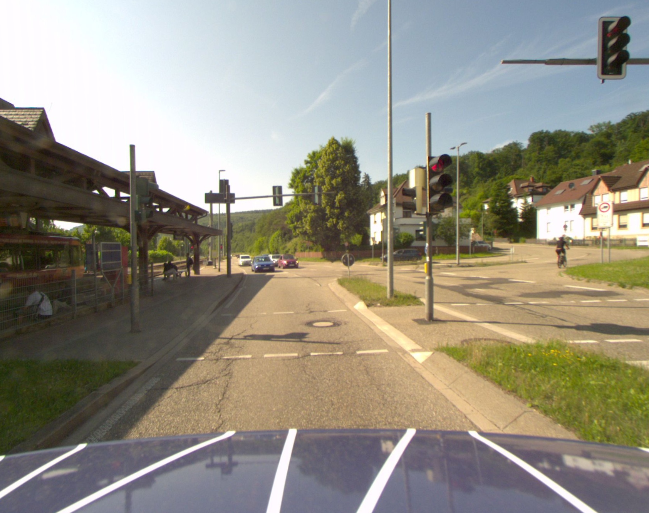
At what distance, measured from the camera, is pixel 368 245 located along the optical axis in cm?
5134

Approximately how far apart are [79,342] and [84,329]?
4.05ft

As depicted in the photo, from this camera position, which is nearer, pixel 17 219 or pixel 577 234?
pixel 17 219

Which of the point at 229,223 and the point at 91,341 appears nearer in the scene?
the point at 91,341

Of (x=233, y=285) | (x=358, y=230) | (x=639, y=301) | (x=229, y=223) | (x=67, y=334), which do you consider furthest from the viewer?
(x=358, y=230)

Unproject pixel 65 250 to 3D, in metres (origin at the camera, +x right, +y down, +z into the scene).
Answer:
(-17.40, -0.43, 21.92)

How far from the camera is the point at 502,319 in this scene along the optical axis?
28.3 feet

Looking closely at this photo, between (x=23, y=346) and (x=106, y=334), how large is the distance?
1492mm

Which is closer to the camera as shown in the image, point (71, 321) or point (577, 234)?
point (71, 321)

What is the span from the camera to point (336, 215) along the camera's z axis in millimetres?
46343

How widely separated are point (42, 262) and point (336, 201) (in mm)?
33947

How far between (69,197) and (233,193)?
15100 millimetres

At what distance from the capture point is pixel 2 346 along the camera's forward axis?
20.6 feet

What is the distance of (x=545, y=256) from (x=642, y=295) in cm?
3473

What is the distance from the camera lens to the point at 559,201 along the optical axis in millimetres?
59303

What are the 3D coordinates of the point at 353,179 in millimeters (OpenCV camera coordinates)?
(3561, -10489, 48262)

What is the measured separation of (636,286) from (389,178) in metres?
8.74

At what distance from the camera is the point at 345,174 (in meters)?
48.2

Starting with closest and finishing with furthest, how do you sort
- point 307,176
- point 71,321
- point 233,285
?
point 71,321, point 233,285, point 307,176

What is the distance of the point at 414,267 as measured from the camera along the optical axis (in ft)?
108

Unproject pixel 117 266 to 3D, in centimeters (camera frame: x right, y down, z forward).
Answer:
(-643, 31, 1025)

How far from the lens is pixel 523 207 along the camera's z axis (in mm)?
81992

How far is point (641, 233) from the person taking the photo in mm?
46889
